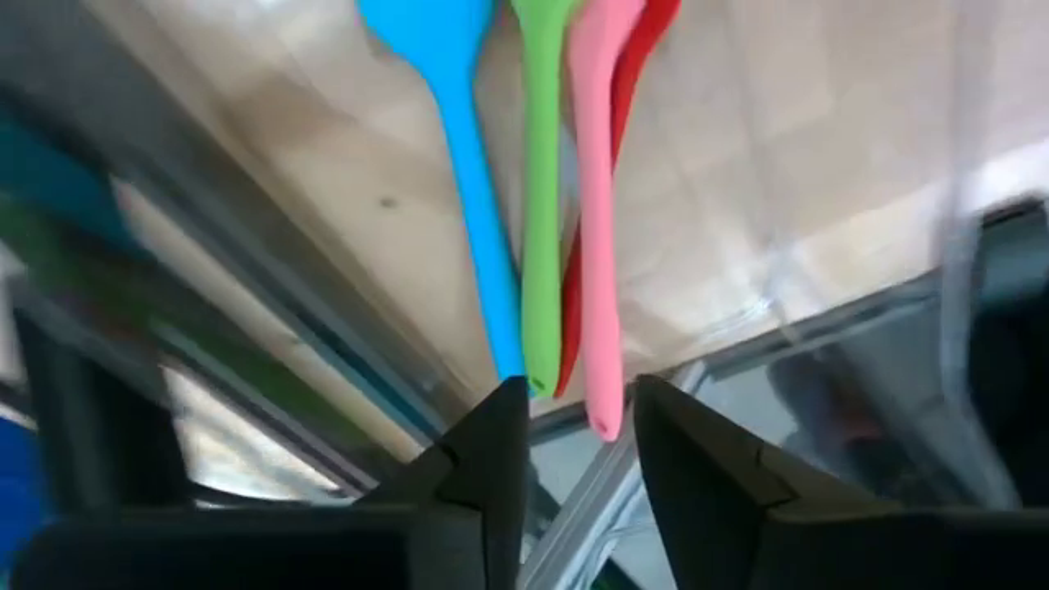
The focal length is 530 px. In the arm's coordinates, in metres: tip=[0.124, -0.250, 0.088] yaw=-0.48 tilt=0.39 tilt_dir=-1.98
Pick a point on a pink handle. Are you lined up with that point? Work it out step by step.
Pink handle: pixel (602, 27)
Spot straight below the gripper: (555, 209)
Error right in the image: about 0.010 m
Error up in the image: about 0.050 m
Image right, in the arm's axes = (cos(yaw), sin(yaw)) = (cos(-0.48), sin(-0.48)) = (0.887, -0.462)
Image up, in the arm's axes = (-sin(yaw), cos(yaw)) = (0.462, 0.887)
Move = error right * image right + error up * image up = 0.010 * (0.887, -0.462) + 0.050 * (0.462, 0.887) = (0.032, 0.040) m
Goal = tip + move = (0.124, -0.250) + (0.032, 0.040) = (0.156, -0.210) m
Distance to move = sqrt(0.032^2 + 0.040^2) = 0.051 m
Lined up (within 0.02 m)? 0.051 >= 0.02, so no
